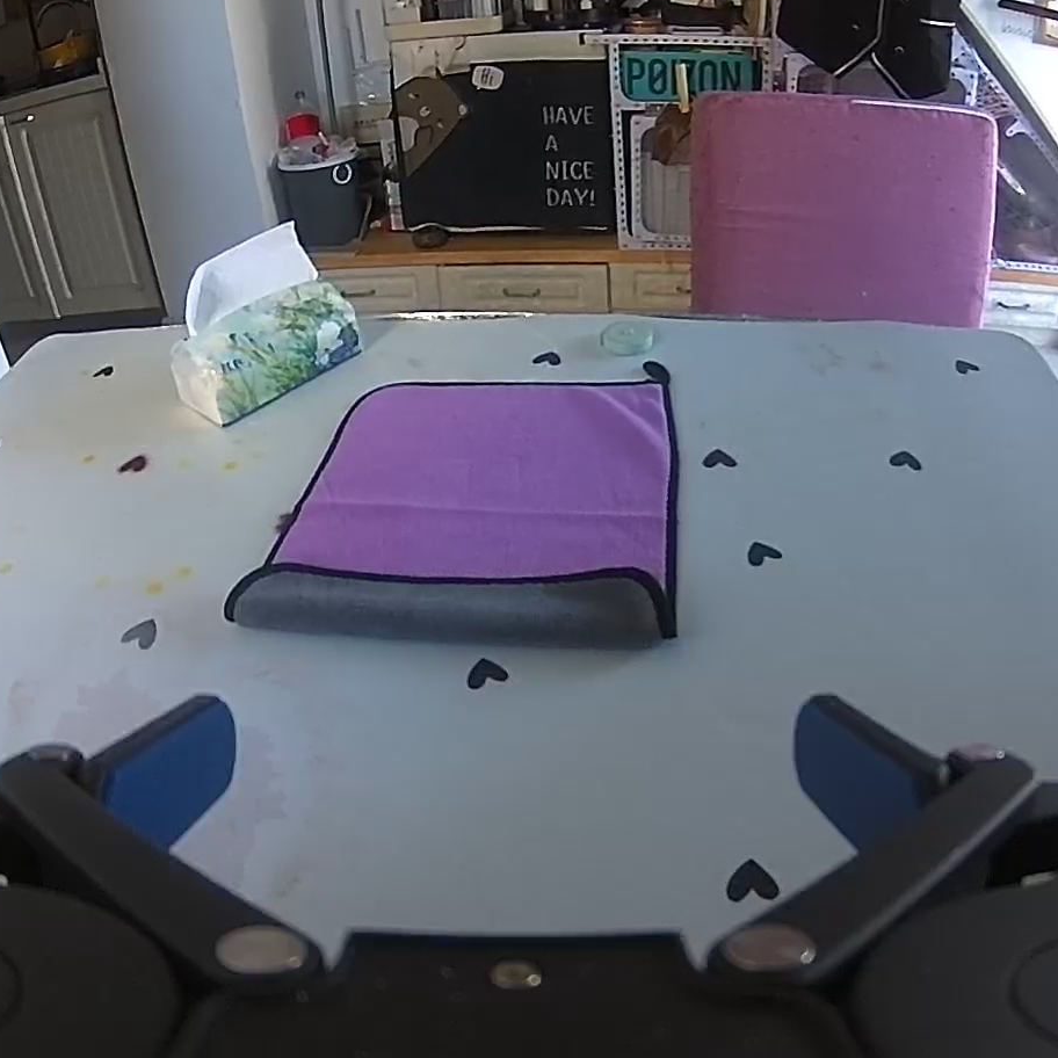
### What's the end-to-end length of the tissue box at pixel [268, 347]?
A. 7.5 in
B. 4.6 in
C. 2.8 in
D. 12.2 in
A.

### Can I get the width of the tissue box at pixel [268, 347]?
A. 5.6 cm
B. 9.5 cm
B.

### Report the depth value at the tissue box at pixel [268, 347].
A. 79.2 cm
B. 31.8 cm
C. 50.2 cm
A.

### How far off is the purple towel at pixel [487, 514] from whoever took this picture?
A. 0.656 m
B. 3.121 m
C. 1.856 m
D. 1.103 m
A.

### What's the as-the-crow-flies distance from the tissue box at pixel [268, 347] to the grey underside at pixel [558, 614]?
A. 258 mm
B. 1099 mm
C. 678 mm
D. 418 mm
D.

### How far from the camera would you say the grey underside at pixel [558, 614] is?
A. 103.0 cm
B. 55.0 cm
B.

